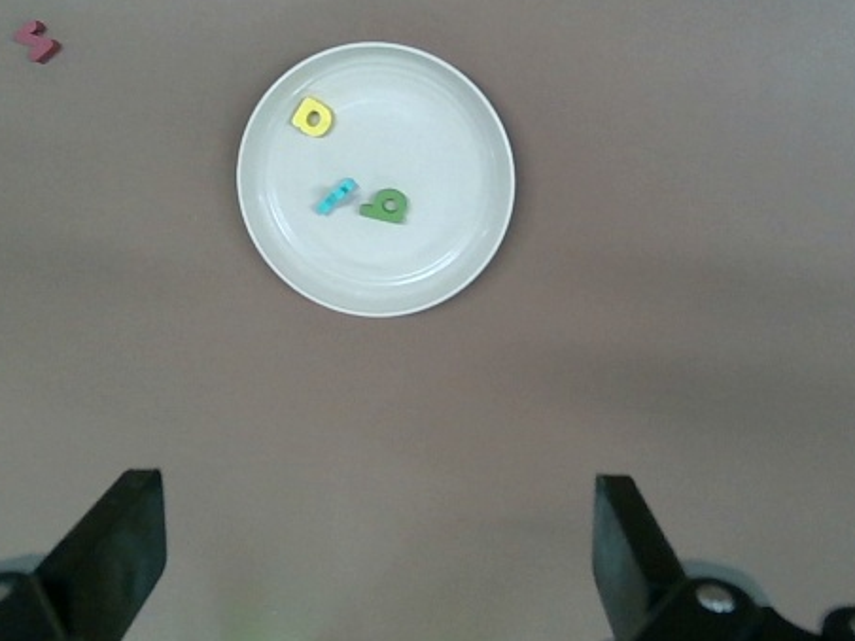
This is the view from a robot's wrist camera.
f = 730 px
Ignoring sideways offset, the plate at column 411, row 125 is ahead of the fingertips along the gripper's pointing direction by 381 mm.
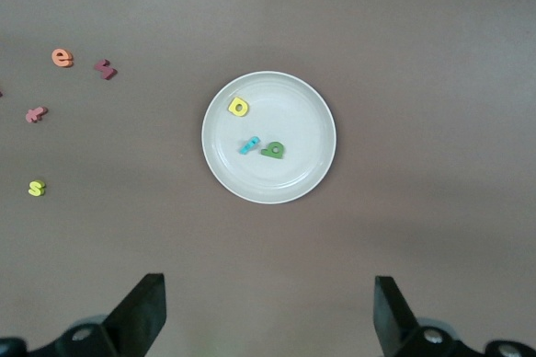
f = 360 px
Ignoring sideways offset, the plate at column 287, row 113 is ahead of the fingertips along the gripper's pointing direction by 383 mm.
